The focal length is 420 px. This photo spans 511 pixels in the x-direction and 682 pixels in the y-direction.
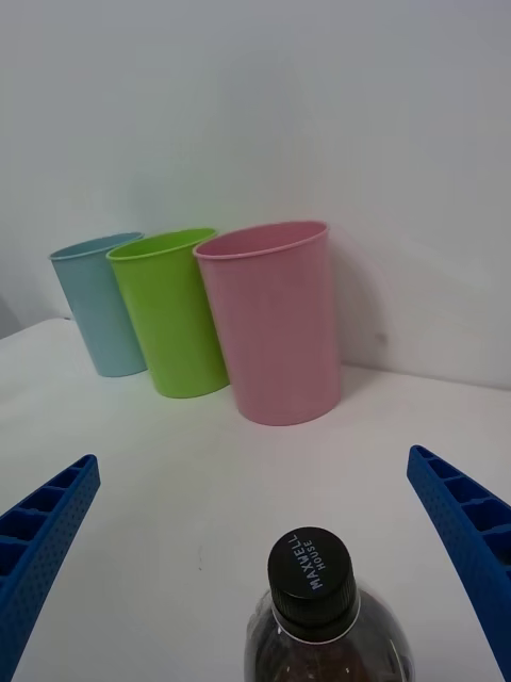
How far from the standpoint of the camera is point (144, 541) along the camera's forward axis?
39.6 cm

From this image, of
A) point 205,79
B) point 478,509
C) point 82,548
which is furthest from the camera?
point 205,79

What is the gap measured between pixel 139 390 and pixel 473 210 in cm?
52.6

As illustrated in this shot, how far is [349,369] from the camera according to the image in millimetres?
620

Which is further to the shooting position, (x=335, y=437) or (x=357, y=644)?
(x=335, y=437)

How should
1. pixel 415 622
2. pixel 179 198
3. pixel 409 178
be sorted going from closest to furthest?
pixel 415 622, pixel 409 178, pixel 179 198

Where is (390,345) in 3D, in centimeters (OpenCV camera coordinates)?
(19.1, 0.2, 57.6)

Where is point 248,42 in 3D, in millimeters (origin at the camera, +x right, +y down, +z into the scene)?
(-3, -368, 504)

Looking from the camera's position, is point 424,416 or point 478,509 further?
point 424,416

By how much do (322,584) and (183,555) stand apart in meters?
0.276

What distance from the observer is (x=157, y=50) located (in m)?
0.583

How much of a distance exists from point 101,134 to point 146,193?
0.424 ft

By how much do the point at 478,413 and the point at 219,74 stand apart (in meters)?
0.534

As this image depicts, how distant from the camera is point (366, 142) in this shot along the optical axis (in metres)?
0.477

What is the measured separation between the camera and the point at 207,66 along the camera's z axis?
55.0 centimetres

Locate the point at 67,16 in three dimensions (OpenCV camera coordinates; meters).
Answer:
(-0.285, -0.509, 0.642)

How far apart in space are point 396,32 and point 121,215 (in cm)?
54.3

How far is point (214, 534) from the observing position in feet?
1.277

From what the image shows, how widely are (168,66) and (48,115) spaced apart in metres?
0.326

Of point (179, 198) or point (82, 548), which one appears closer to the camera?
point (82, 548)

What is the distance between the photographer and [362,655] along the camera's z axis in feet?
0.489

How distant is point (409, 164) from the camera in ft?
1.514

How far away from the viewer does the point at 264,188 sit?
581 mm
